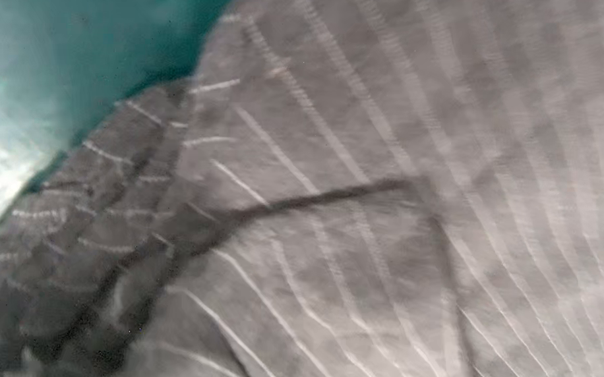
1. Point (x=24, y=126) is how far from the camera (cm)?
approx. 9.2 centimetres
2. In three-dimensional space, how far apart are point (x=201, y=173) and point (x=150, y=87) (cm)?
approx. 2.1 centimetres
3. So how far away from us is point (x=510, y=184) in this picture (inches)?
approx. 5.4 inches
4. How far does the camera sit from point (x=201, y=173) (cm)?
approx. 10.6 centimetres
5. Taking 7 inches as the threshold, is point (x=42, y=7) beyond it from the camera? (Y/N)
N
